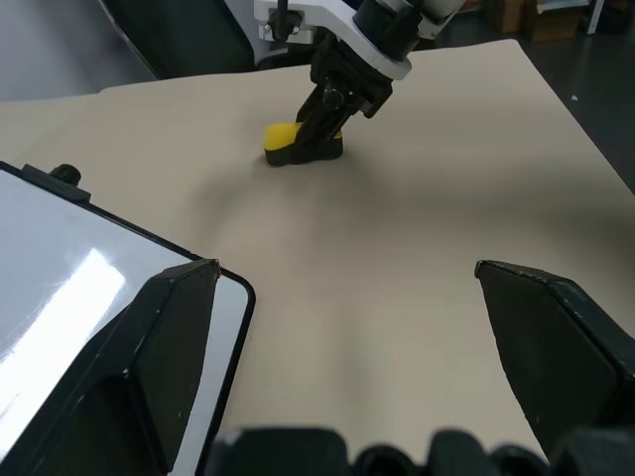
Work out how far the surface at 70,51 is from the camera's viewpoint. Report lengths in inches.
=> Around 34.5 in.
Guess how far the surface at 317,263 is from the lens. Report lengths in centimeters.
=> It's 28.3 cm away.
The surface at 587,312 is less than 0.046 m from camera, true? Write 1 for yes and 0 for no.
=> 0
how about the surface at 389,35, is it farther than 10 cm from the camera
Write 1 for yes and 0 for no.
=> 1
